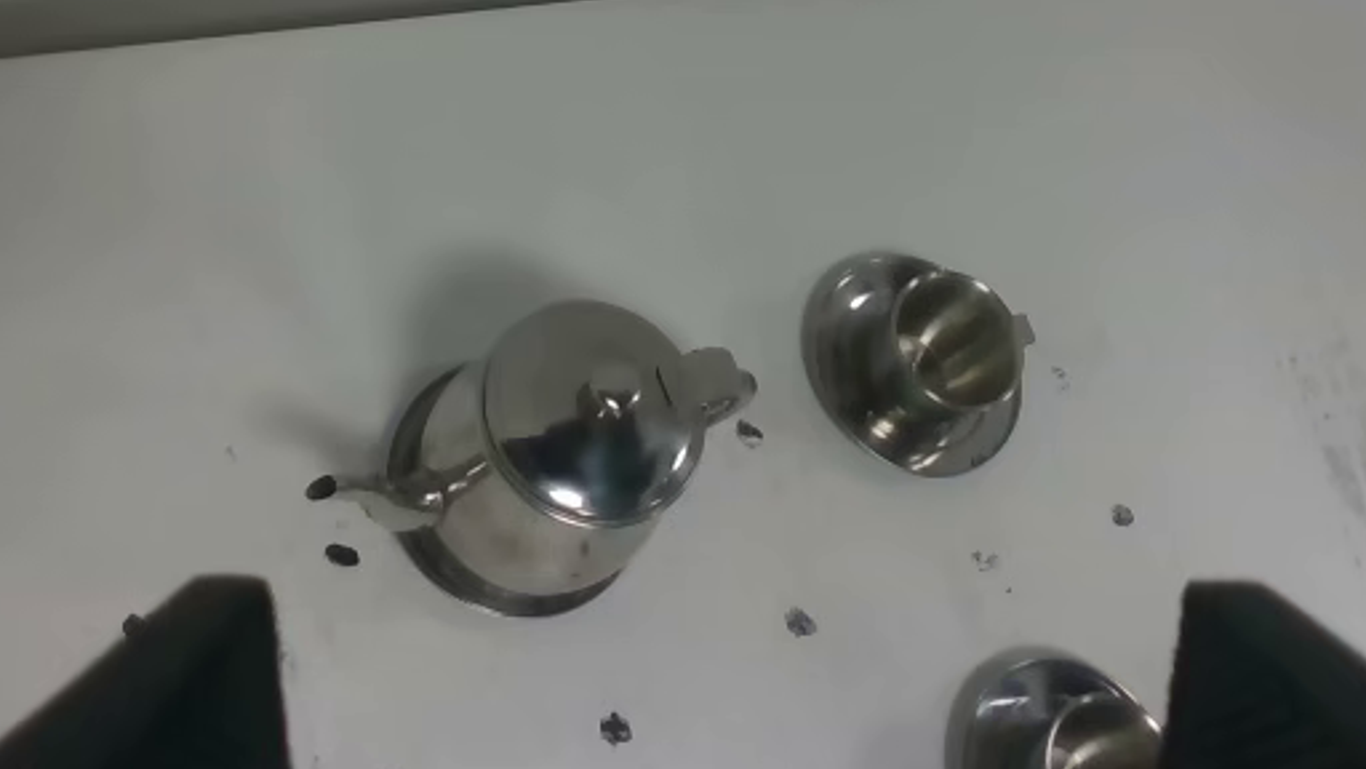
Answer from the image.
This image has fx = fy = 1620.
Prompt: Not the length, the width: how wide is the lid, in cm? Digits only.
Response: 6.6

Prompt: What's the camera's distance to the stainless steel teapot, in cm? Digits only.
Response: 46.9

Prompt: What is the true 3D distance from the lid located at (590, 415) to the stainless steel teapot located at (537, 463), in cm? Digits only.
Response: 2.1

